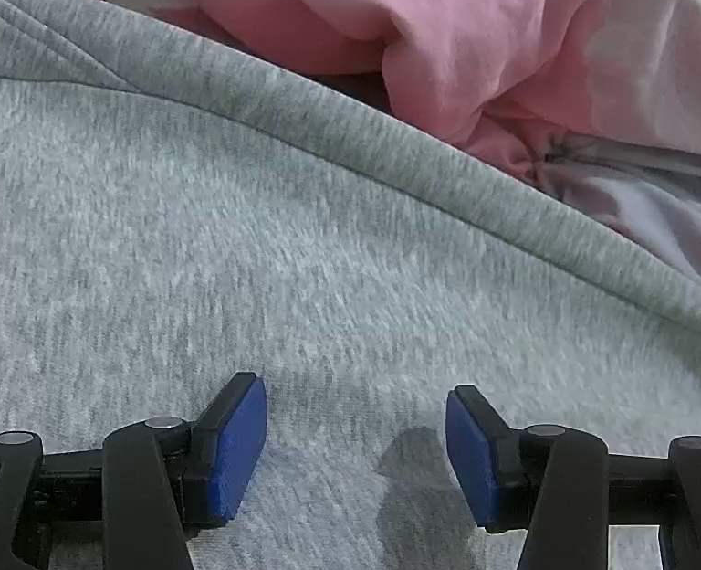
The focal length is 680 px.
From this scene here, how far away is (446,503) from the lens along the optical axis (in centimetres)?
14.5

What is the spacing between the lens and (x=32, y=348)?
0.128 m

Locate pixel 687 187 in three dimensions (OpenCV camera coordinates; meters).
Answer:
(0.167, -0.046, 0.308)

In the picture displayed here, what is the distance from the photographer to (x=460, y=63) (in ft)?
0.811

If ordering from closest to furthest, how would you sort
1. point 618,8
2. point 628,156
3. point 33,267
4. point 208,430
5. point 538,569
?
point 538,569
point 208,430
point 33,267
point 618,8
point 628,156

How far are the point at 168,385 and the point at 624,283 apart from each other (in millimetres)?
147

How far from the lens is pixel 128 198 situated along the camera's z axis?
163 mm

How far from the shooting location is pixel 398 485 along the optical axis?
0.144 meters

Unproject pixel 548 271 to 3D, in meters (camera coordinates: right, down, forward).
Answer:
(0.062, -0.004, 0.210)

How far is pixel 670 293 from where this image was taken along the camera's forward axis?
0.686 feet

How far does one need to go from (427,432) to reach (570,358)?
62 millimetres

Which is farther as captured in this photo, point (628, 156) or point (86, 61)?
point (628, 156)

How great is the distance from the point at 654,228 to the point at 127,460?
0.280 meters

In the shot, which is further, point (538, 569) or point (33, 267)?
point (33, 267)

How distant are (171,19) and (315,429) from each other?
0.219m

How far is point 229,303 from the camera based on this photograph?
0.158m

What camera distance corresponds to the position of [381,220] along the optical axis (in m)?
0.196

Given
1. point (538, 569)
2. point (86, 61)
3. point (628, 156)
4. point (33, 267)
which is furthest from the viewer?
point (628, 156)

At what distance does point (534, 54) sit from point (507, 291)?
0.386ft

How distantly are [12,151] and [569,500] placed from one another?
0.148 meters

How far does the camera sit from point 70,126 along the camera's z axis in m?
0.168

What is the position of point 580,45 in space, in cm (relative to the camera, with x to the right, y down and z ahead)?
(9.8, -10.0, 26.6)

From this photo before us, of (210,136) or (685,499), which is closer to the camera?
(685,499)
